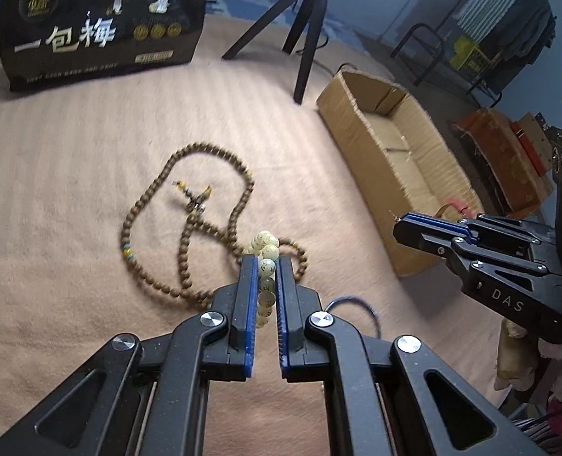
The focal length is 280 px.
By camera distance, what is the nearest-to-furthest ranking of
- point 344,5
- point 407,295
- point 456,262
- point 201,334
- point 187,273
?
point 201,334 < point 456,262 < point 187,273 < point 407,295 < point 344,5

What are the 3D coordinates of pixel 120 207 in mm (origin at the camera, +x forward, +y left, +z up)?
(198, 127, 13)

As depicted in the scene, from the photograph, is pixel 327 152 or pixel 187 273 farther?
pixel 327 152

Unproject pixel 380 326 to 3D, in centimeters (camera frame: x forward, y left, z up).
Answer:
(25.6, -9.7, -9.9)

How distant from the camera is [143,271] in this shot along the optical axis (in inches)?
7.26

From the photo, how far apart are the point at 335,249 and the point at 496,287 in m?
0.169

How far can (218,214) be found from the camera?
0.772 feet

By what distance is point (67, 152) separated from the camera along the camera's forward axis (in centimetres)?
19.1

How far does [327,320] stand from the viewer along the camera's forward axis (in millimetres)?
85

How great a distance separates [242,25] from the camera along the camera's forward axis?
0.394 m

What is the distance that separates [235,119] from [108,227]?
179mm

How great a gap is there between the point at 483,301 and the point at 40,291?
0.911ft

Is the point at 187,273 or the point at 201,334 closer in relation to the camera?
the point at 201,334

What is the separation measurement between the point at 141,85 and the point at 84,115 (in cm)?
7.7

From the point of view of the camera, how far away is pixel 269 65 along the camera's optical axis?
1.214 ft

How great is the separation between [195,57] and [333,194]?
0.833 feet

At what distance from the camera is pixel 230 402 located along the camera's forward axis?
0.576 feet

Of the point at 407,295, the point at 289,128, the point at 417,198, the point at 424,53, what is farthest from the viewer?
the point at 424,53

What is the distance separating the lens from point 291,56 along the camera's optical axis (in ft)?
1.351

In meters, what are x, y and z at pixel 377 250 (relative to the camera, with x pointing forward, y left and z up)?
(0.294, -0.104, -0.025)

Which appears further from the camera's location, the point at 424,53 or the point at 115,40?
the point at 424,53

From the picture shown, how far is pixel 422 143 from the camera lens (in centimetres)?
39.3

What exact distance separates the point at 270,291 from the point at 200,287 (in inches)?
3.90
